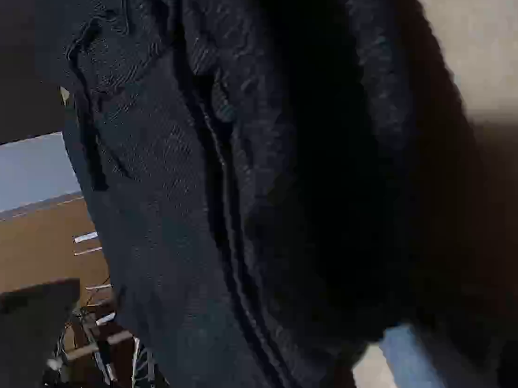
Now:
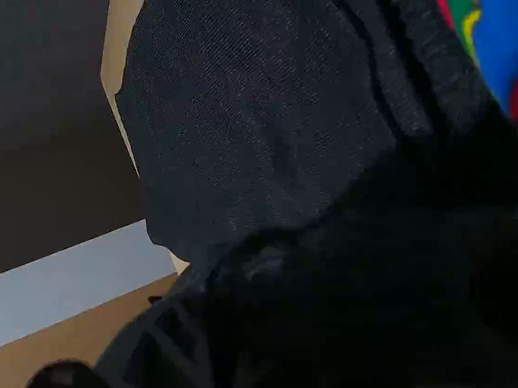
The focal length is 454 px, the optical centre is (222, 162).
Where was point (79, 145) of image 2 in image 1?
[33, 54]
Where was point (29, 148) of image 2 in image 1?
out of view
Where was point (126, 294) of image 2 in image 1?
[57, 197]
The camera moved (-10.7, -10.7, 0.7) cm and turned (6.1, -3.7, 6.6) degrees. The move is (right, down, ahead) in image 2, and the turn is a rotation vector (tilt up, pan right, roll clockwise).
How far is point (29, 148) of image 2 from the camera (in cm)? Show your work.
Same point in image 1: out of view, so can't triangulate
Depth by eye ≈ 214.2 cm
